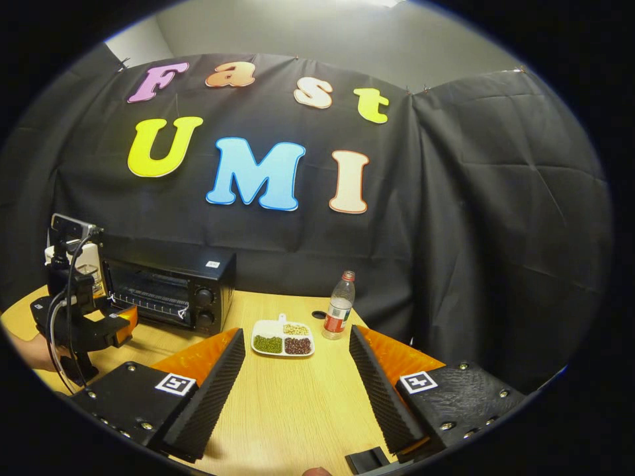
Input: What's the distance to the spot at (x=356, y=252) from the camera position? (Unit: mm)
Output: Roughly 809 millimeters from the viewpoint.
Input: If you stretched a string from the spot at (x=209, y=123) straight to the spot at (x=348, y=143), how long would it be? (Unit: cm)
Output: I get 55.3 centimeters.
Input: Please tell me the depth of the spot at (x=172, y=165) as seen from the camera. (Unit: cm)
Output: The depth is 59.8 centimeters.
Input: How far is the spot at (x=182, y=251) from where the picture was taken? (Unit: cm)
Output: 48.0 centimeters from the camera.
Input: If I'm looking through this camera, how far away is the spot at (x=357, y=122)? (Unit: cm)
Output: It's roughly 78.3 centimeters from the lens.
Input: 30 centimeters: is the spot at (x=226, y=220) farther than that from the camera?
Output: Yes
